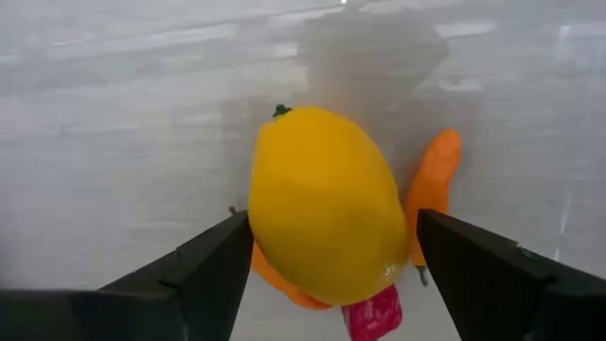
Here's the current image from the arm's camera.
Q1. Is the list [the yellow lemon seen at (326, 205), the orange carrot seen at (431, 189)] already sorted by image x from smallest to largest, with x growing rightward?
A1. yes

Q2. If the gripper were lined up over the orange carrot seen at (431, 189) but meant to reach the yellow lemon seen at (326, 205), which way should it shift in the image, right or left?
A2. left

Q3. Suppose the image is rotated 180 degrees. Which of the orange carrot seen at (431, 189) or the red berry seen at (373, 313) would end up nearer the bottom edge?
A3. the orange carrot

